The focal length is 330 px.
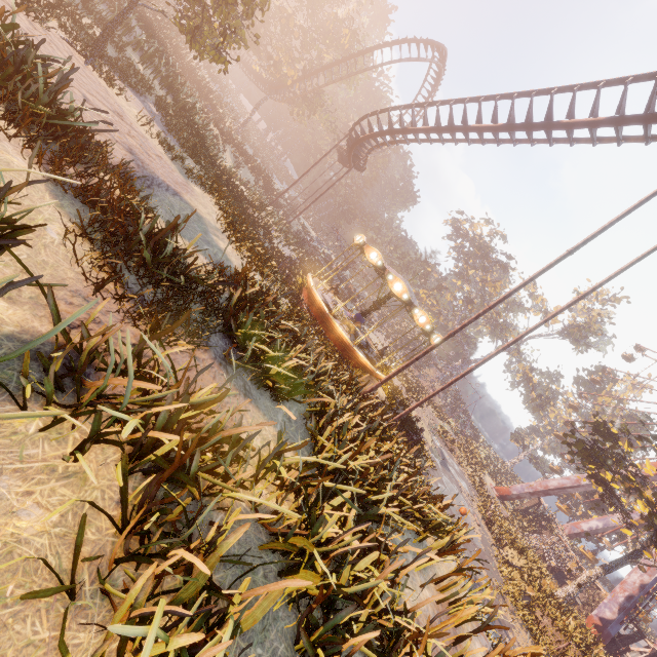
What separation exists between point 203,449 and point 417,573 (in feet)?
19.9

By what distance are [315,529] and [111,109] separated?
11814 mm

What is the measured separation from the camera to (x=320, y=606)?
404 centimetres

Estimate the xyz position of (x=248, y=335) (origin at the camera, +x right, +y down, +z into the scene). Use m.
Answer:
(-1.60, 0.13, 6.61)

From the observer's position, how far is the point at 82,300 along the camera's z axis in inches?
161

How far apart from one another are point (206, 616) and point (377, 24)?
333ft

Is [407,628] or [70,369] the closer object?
[70,369]

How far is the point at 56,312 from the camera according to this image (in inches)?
131

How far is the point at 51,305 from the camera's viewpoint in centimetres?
330

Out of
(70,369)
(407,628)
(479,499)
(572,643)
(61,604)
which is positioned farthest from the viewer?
(479,499)

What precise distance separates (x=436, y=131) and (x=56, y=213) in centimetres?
2003

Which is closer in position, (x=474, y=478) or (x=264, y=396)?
(x=264, y=396)

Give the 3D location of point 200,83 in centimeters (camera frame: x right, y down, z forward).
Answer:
(-1323, -2534, 3400)

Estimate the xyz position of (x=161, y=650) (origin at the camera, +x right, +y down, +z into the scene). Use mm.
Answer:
(-1089, 2101, 2145)

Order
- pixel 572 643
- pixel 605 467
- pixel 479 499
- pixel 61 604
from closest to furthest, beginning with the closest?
pixel 61 604 < pixel 572 643 < pixel 605 467 < pixel 479 499

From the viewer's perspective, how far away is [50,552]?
237cm

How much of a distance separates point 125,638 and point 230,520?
110 cm

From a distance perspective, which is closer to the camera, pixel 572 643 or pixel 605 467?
pixel 572 643

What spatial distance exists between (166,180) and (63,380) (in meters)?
8.06

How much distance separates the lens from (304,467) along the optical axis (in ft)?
15.8

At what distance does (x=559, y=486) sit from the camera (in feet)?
120

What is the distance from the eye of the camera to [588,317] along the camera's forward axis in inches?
2283

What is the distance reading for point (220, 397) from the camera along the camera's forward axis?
340 cm
